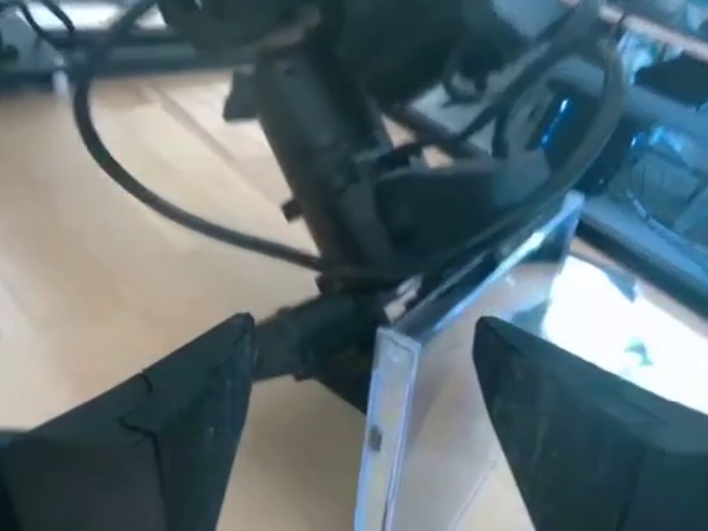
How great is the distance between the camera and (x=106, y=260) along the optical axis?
26.6 cm

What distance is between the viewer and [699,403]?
1.055ft

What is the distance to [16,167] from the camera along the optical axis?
0.990 feet

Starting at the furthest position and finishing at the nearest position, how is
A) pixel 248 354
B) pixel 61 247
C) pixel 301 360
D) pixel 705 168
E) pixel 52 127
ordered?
pixel 705 168 → pixel 52 127 → pixel 61 247 → pixel 301 360 → pixel 248 354

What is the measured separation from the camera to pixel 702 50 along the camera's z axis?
7.946ft

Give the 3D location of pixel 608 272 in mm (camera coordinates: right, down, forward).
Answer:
(214, 6, 417)

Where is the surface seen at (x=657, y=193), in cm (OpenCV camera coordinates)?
(181.8, -43.1, 298.4)

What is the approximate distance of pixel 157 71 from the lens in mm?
461

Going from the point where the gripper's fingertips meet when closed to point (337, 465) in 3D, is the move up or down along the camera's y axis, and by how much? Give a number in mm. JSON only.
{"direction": "down", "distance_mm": 72}

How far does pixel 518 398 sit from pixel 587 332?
0.951 feet

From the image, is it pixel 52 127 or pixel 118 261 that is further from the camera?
pixel 52 127

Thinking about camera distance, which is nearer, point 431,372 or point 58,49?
point 431,372

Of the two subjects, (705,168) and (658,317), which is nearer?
(658,317)

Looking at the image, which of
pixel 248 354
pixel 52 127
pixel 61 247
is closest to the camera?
pixel 248 354

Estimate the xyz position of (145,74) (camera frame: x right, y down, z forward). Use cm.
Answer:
(-20.3, -18.6, 45.1)

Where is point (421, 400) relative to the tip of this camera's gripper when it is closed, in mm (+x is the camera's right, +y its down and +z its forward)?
(12, 12, 1)

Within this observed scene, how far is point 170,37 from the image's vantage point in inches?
19.11

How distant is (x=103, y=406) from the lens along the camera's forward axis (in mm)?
62

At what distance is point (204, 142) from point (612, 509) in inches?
15.12

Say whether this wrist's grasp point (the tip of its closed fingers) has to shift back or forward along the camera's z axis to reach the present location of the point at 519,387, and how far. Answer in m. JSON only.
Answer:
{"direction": "back", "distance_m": 0.022}

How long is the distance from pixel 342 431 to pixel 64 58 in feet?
1.27

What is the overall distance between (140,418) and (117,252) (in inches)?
9.56

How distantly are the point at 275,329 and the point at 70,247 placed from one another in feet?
0.56

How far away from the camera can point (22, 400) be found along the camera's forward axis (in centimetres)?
19.4

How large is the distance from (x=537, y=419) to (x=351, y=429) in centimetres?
16.2

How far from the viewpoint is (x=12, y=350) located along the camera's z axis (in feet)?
0.69

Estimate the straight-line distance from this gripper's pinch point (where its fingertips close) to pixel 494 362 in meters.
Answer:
0.03
